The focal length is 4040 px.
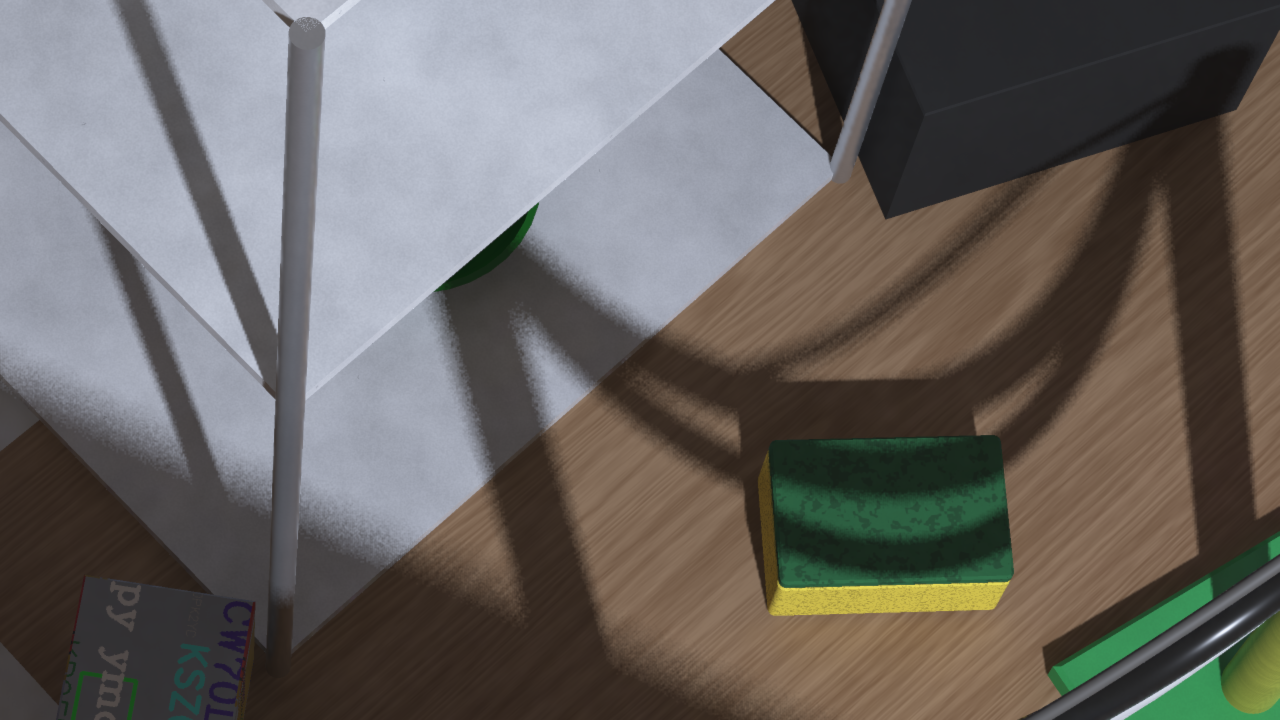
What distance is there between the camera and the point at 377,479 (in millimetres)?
1544

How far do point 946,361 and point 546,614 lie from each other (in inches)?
7.54

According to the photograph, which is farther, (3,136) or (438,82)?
(3,136)

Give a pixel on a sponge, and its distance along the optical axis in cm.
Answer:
[884,525], 152.1 cm

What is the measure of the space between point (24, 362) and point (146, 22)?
26.7 cm

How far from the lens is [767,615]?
154.6 centimetres

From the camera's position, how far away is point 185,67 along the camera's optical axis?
1.312 meters

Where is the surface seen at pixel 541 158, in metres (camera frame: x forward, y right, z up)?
(1.313, -0.032, 0.065)

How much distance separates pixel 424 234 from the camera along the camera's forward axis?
1.298 m

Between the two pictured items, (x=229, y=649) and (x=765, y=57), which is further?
(x=765, y=57)

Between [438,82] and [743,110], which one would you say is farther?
[743,110]

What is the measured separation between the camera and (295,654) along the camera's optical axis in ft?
4.992

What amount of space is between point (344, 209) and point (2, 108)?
0.377 ft

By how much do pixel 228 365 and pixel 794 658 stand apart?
245mm

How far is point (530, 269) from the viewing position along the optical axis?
5.194ft

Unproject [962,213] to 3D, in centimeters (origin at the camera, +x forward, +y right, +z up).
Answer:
(161.7, 12.9, 5.9)

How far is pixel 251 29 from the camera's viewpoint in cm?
132.0

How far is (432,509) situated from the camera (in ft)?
5.059
